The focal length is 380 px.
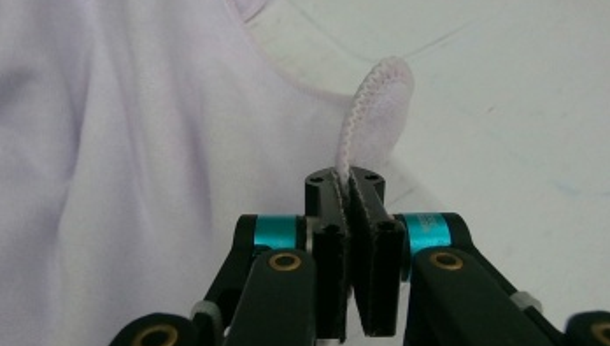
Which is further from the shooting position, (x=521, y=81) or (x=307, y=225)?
(x=521, y=81)

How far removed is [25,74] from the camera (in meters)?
0.22

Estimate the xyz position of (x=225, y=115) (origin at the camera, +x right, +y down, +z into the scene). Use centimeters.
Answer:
(-4.4, -3.2, 21.2)

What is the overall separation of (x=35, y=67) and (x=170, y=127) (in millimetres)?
94

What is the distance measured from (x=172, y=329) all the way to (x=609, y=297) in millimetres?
184

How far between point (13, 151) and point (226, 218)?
130mm

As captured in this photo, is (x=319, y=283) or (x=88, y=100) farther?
(x=88, y=100)

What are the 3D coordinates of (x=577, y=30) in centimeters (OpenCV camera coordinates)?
(17.7, -9.2, 25.1)

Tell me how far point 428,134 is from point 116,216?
6.57 inches

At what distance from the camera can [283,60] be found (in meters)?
0.24

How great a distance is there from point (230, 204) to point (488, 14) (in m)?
0.21

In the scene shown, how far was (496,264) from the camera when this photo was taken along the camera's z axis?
0.17 meters

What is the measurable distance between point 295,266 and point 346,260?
16 millimetres

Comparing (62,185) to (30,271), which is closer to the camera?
(30,271)

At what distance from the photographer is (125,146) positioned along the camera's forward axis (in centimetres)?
20.7

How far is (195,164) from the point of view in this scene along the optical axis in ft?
0.66

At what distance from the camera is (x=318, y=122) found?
0.21 m

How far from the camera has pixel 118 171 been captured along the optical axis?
199mm

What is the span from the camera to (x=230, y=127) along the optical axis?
209 mm

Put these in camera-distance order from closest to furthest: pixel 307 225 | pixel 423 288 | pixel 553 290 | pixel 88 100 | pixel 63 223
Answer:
pixel 423 288
pixel 307 225
pixel 553 290
pixel 63 223
pixel 88 100

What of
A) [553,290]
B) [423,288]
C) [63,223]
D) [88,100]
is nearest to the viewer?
[423,288]

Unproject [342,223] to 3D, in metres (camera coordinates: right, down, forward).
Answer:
(0.008, 0.011, 0.084)

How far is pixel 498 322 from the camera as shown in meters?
0.05
